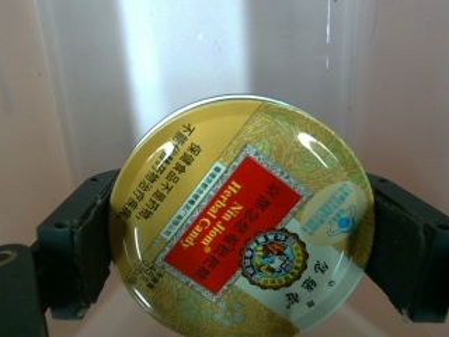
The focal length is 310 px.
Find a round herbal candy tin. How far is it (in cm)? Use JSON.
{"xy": [242, 209], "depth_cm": 7.0}
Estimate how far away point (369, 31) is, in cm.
14.3
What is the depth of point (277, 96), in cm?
15.0
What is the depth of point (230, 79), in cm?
14.8
